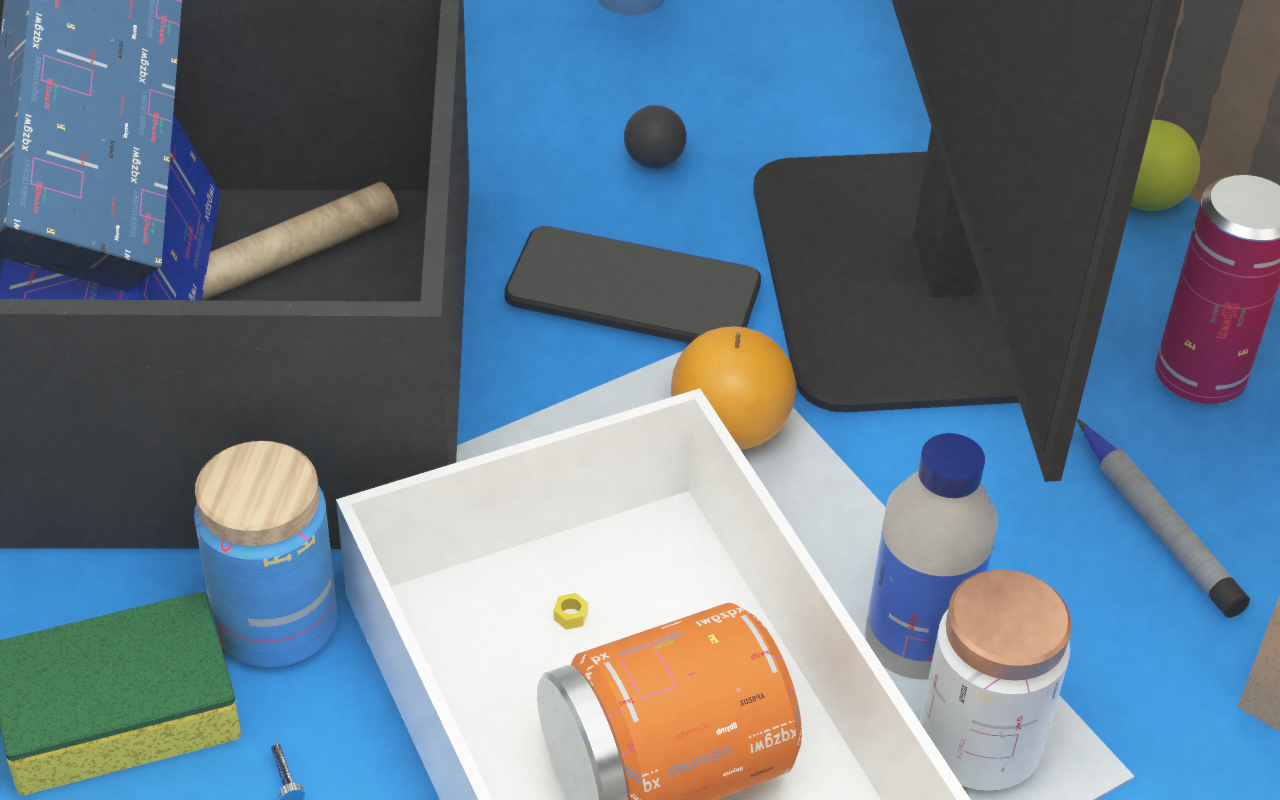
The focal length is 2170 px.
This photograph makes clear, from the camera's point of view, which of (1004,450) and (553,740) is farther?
(1004,450)

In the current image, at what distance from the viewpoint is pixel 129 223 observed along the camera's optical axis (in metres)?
1.122

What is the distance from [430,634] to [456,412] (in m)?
0.143

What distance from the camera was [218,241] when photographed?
1.312 metres

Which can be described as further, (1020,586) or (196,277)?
(196,277)

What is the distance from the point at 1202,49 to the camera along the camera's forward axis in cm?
136.3

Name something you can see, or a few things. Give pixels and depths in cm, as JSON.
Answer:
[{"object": "sponge", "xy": [114, 693], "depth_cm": 103.9}, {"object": "phone", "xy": [630, 285], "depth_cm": 128.9}]

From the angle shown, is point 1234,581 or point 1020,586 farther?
point 1234,581

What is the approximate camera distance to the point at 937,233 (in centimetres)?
126.7

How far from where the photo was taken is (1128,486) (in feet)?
3.888

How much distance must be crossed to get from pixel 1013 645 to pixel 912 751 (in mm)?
67

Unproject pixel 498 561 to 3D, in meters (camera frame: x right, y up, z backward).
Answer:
(-0.075, -0.085, -1.143)

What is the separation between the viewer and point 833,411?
1233 millimetres

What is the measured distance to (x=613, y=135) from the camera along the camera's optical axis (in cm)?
140.4

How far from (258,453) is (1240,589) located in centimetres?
51.0

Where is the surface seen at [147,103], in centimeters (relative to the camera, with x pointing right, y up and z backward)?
(-26.1, 15.7, -115.1)

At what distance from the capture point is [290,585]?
105.0 centimetres

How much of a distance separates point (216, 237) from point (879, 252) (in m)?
0.402
